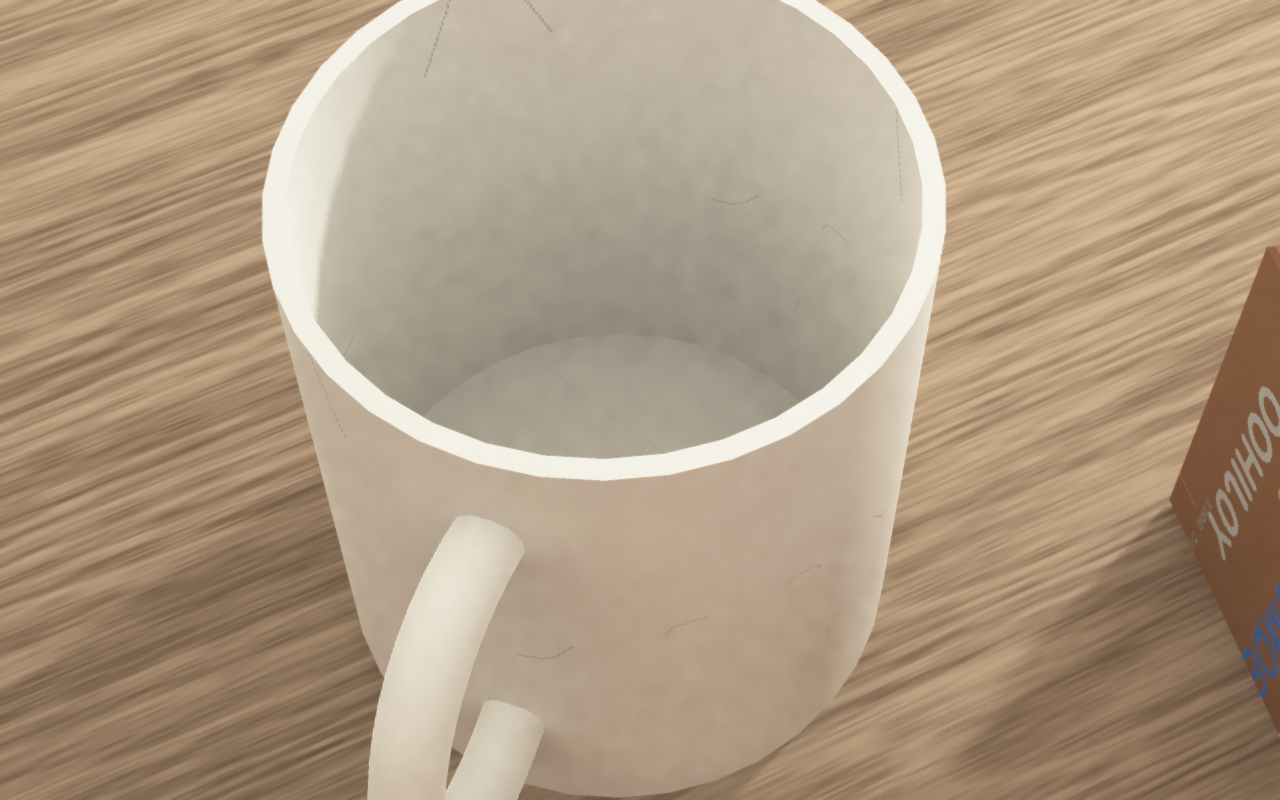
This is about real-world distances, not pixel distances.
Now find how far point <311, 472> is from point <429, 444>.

11.5 centimetres

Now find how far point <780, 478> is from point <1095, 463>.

11.9 centimetres

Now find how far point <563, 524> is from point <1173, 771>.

12.5 centimetres

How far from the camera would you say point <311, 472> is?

36.4 centimetres

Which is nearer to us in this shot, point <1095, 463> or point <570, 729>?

Point <570, 729>

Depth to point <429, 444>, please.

25.4 centimetres

